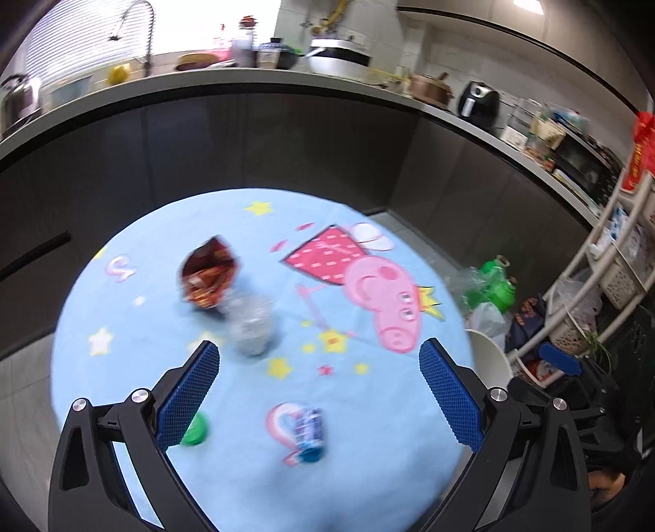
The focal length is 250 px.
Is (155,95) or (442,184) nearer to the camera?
(155,95)

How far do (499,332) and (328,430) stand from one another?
901 millimetres

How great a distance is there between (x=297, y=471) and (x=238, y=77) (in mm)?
886

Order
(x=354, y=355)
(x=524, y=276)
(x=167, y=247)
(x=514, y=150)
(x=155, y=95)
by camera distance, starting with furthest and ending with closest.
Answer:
1. (x=524, y=276)
2. (x=514, y=150)
3. (x=155, y=95)
4. (x=167, y=247)
5. (x=354, y=355)

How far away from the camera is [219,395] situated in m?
0.200

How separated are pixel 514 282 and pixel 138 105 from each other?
1.416m

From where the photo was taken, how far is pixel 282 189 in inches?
39.20

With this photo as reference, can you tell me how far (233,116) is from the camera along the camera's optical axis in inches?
25.68

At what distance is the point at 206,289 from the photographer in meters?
0.258

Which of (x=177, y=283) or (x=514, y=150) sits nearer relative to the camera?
(x=177, y=283)

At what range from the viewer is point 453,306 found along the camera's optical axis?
33.4 cm

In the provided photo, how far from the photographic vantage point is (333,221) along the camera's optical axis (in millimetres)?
424

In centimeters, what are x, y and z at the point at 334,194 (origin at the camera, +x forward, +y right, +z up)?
(122.0, 6.5, 40.5)

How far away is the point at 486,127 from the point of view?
1093 millimetres

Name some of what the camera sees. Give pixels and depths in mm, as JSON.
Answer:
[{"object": "counter", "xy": [286, 80], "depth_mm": 649}, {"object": "round table", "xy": [368, 482], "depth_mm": 163}]

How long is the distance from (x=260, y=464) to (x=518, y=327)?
1.074 meters

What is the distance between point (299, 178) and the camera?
1009 mm

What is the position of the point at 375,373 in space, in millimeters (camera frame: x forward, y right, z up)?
(246, 56, -102)
